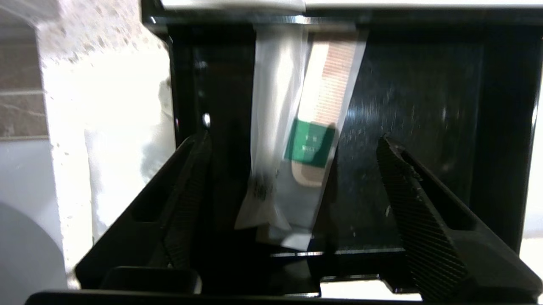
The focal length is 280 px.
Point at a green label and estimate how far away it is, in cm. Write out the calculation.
Pixel: (312, 136)
Endpoints: (289, 137), (330, 148)
Size in the image = √((330 - 289)² + (148 - 137)²) = 42 px
Actual size ≈ 3.0 cm
Depth = focal length · actual size / size in the image = 280 · 3.0 / 42 = 20.0 cm
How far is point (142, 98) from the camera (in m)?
0.210
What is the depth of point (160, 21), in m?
0.138
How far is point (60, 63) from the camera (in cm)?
20.9
